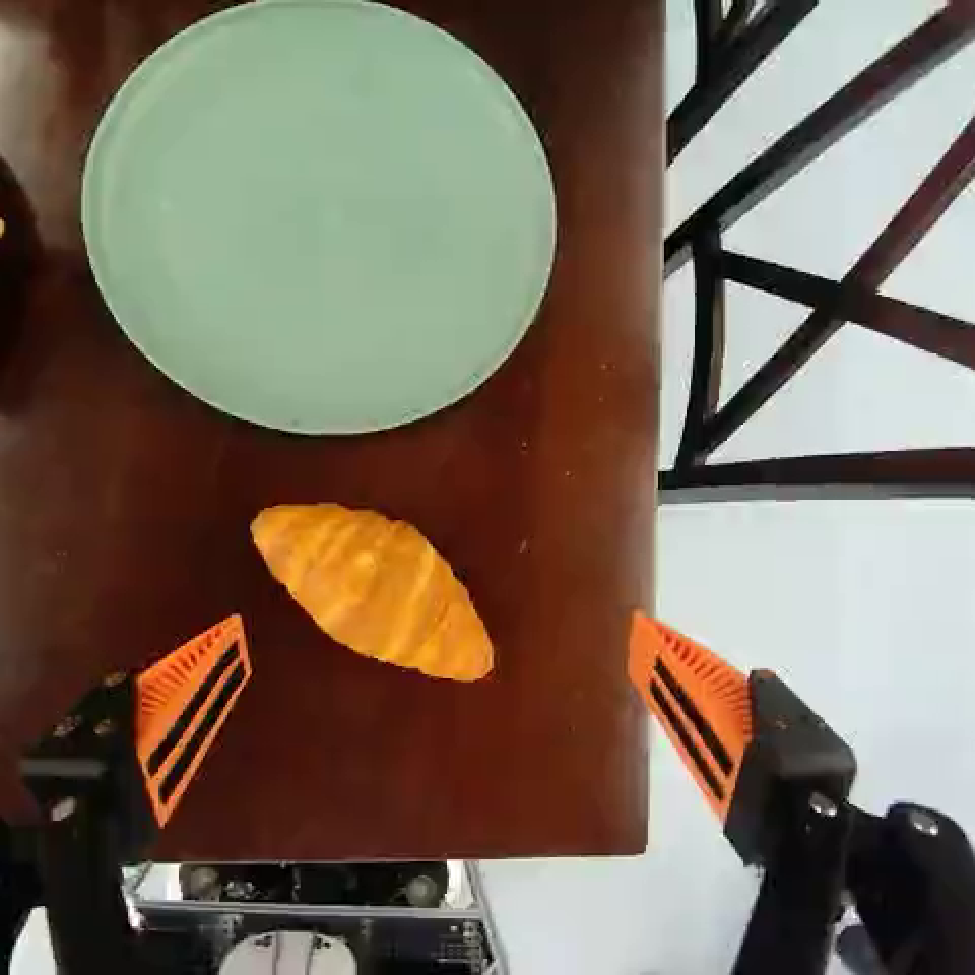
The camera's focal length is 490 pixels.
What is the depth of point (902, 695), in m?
1.122
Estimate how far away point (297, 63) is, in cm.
27.2
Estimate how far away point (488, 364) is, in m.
0.270
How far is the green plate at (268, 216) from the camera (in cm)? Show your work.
True size ≈ 25.3 cm
Edge pixels: (84, 216), (553, 216)
Size in the image = 553 − 84 = 469 px
Distance from the camera = focal length × true size / size in the image = 490 × 25.3 / 469 = 26.4 cm
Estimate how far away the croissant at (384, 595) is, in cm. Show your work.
True size ≈ 11.9 cm
Edge pixels: (303, 507), (461, 679)
Size in the image = √((461 − 303)² + (679 − 507)²) = 234 px
Distance from the camera = focal length × true size / size in the image = 490 × 11.9 / 234 = 24.9 cm
